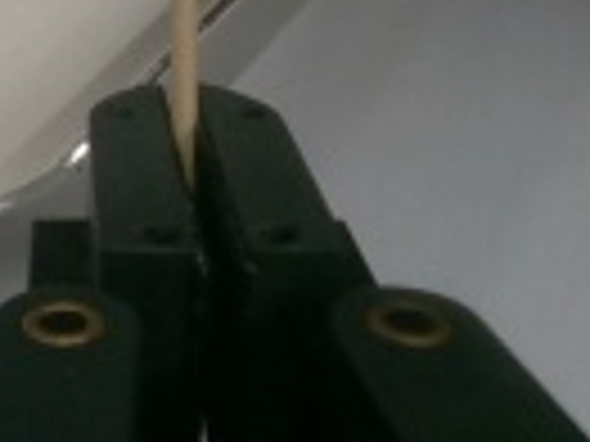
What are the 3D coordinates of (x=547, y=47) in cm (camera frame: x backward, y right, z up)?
(-19.8, 4.6, 3.3)

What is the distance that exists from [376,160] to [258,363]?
98 millimetres

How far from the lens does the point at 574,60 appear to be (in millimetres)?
199

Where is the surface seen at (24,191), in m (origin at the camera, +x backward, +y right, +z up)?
(-0.124, -0.035, 0.004)

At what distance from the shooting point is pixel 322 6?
7.30 inches

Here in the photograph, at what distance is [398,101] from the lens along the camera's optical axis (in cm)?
17.9

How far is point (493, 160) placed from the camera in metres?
0.179

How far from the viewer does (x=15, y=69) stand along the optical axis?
153mm

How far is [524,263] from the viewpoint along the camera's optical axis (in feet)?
0.557

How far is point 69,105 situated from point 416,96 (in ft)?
0.207

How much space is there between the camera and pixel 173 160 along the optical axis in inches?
3.48

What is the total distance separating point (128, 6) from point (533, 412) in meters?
0.121

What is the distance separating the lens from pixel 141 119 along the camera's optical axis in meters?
0.094

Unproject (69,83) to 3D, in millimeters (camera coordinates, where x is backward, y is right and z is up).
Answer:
(-155, -36, 22)

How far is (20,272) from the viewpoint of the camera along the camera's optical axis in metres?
0.137
